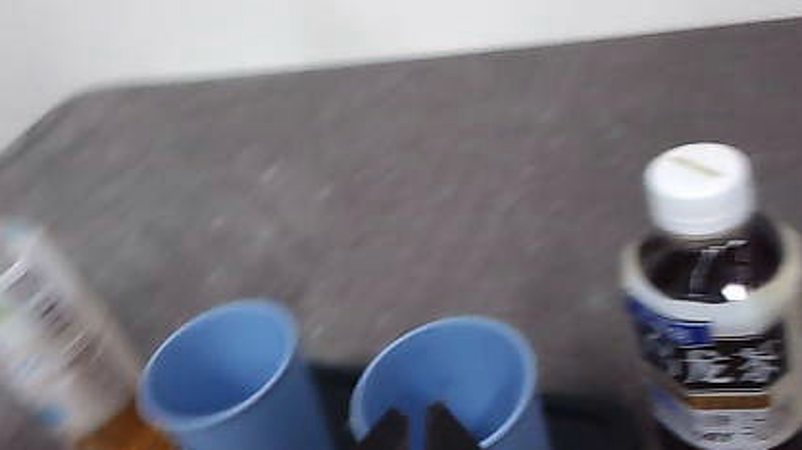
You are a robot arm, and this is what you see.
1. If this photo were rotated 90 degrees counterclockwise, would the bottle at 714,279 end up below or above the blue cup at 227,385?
above
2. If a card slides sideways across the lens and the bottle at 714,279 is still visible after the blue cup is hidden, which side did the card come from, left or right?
left
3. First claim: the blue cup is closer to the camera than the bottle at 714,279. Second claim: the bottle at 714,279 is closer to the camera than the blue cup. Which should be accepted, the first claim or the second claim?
the second claim
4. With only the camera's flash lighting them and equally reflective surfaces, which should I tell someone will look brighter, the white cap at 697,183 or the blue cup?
the white cap
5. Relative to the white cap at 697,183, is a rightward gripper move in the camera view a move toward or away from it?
toward
